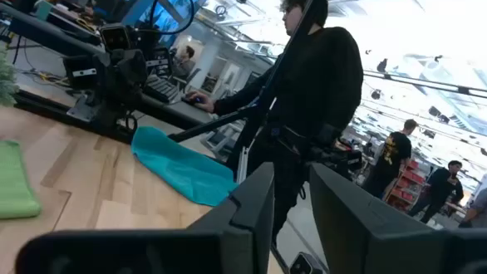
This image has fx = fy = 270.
to get to the green cloth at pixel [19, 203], which way does the gripper go and how far on each axis
In mm, please. Reply in plain English. To get to the green cloth: 270 millimeters to the left, 115 millimeters down and 136 millimeters forward.
